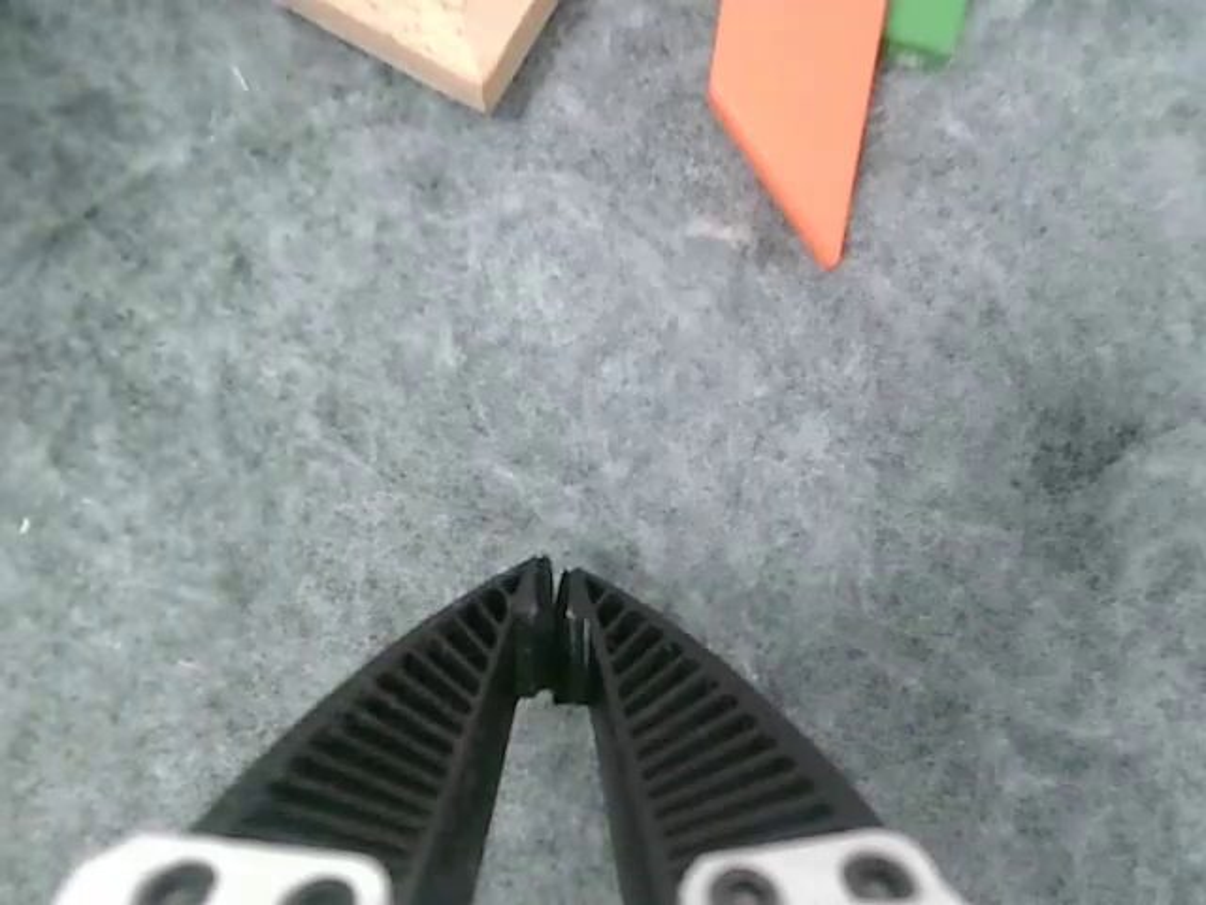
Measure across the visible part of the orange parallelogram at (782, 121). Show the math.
Physical span ≈ 2.7 cm
Endpoints: (713, 110), (861, 135)
Span in pixels = √((861 − 713)² + (135 − 110)²) = 150 px
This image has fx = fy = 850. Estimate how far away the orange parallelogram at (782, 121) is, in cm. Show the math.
Depth = focal length × physical span ÷ span in pixels = 850 × 2.7 ÷ 150 = 15.3 cm
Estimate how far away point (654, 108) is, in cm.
16.0
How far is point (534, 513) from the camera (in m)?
0.154
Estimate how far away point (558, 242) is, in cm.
15.8
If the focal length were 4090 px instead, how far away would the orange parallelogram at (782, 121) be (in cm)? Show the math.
Depth = focal length × physical span ÷ span in pixels = 4090 × 2.7 ÷ 150 = 73.6 cm
